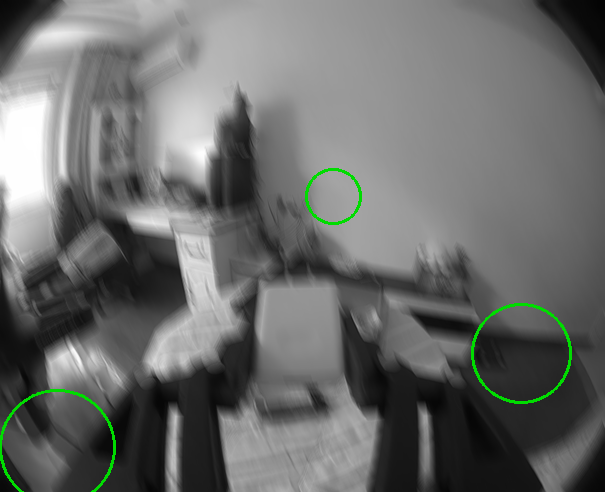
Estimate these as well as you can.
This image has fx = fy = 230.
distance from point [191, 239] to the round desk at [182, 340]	92.8 cm
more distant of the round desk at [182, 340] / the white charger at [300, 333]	the round desk
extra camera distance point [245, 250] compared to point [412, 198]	20.0 cm
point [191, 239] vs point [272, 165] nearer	point [191, 239]
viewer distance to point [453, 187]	111.5 cm
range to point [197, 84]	141.1 cm
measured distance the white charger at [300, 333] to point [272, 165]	152.3 cm
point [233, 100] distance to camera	114.0 cm
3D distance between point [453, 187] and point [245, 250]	134.5 cm
